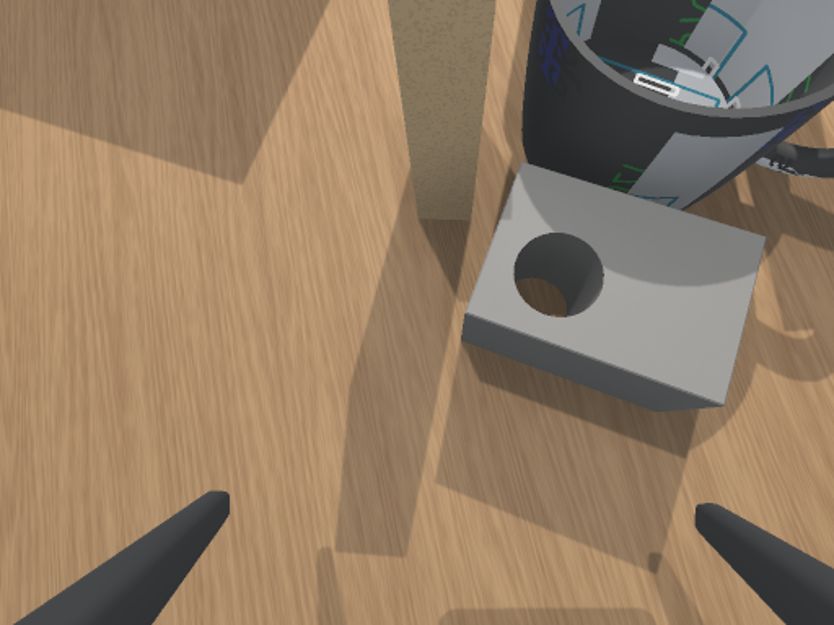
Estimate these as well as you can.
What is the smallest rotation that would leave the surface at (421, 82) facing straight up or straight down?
~90 deg
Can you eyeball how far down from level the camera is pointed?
~76 deg
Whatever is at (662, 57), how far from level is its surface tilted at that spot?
~0 deg
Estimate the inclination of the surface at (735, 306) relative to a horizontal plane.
~0 deg
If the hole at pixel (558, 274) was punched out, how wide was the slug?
~1.0in
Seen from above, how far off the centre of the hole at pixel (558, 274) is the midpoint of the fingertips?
~2.8in
